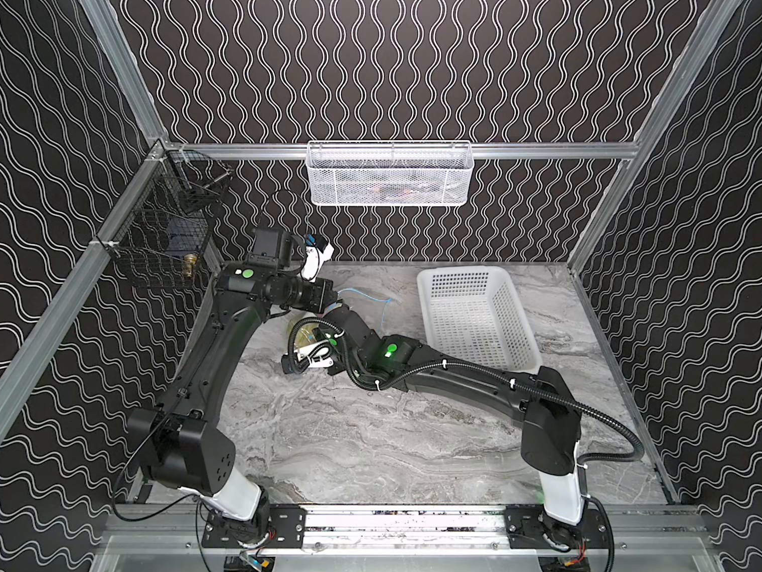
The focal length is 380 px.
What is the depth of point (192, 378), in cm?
45.5
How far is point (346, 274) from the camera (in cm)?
120.4
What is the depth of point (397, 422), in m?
0.90
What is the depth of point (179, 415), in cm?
43.0
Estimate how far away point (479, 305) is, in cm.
111.3
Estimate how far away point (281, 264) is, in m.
0.63
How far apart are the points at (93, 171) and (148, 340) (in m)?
0.40
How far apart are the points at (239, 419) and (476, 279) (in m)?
0.74
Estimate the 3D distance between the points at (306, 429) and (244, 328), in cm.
45.8
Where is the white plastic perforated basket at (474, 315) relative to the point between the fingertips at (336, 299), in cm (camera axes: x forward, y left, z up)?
30.2, -36.9, -4.3
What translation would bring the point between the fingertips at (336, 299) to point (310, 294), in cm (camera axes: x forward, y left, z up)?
-10.3, 3.8, 0.7
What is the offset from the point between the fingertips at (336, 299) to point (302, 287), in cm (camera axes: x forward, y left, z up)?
-11.7, 4.9, 2.0
